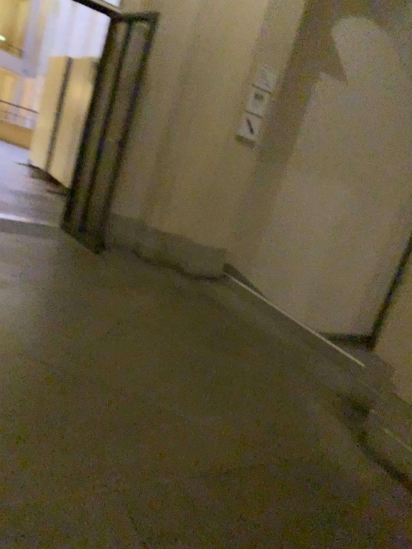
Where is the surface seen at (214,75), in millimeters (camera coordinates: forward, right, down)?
(4176, 84, -1753)

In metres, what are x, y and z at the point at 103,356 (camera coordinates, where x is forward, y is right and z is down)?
(2.44, -0.54, 0.46)

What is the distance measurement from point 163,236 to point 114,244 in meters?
0.53

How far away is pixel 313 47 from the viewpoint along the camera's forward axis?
4.72 meters

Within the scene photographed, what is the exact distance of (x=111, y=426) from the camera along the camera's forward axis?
1.87 meters

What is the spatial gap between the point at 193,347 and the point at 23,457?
144 centimetres

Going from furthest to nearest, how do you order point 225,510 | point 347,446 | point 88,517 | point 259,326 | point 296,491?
1. point 259,326
2. point 347,446
3. point 296,491
4. point 225,510
5. point 88,517

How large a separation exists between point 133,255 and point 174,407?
257 cm

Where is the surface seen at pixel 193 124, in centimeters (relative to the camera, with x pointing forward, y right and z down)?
(429, -11, -134)

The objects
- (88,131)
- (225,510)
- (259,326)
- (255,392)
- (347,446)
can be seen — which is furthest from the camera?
(88,131)

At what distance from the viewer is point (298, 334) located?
381cm

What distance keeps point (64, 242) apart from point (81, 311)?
5.39 feet

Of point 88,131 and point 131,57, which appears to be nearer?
point 131,57

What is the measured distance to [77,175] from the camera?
4902mm

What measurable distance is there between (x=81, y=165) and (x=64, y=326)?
8.73 feet

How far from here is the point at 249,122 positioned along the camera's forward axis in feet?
13.8

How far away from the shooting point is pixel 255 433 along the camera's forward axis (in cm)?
215

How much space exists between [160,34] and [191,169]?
50.0 inches

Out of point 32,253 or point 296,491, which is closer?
point 296,491

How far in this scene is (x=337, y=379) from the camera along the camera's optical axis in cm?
299

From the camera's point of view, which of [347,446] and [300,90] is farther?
[300,90]

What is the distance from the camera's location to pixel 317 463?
2.06 m

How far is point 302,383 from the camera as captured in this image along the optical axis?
284cm
